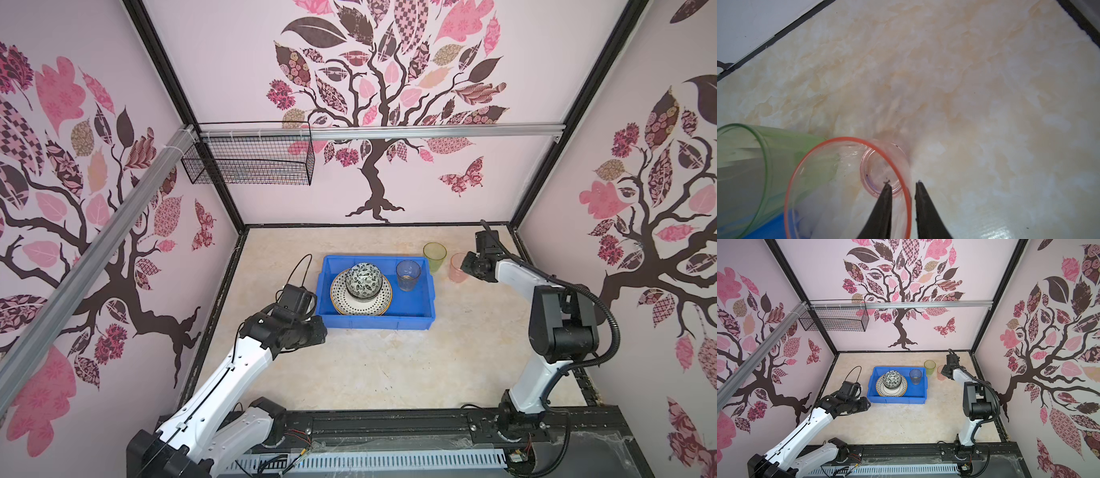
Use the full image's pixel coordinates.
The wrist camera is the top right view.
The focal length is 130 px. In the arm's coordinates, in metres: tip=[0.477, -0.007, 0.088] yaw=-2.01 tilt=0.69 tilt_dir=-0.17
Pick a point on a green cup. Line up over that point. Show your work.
Green cup: pixel (748, 165)
Where the gripper would land: (914, 169)
Gap right in the image ≈ -0.170 m
Gap up in the image ≈ 0.009 m
Image right, in the arm's axes = (cos(yaw), sin(yaw)) = (cos(-2.01), sin(-2.01)) = (-0.425, -0.905)
Image up, in the arm's axes = (-sin(yaw), cos(yaw)) = (0.905, -0.425)
Move = gap right × image right + gap up × image up = -0.170 × (-0.425, -0.905) + 0.009 × (0.905, -0.425) = (0.080, 0.150) m
Target = tip + move = (0.477, -0.007) + (0.080, 0.150) = (0.557, 0.143) m
Length of the move = √(0.080² + 0.150²) = 0.170 m
Lined up already (within 0.02 m)? 0.170 ≥ 0.02, so no
